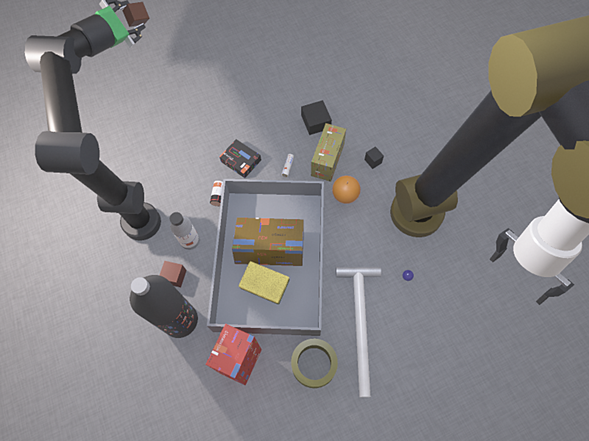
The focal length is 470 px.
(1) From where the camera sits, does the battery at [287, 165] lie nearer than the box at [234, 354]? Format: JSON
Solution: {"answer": false}
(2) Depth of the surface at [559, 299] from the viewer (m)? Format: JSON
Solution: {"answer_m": 1.161}
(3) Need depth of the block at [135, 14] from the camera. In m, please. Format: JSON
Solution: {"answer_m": 1.118}
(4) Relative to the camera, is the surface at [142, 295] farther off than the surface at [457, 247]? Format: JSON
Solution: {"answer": false}
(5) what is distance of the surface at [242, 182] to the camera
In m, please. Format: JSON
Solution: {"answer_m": 1.233}
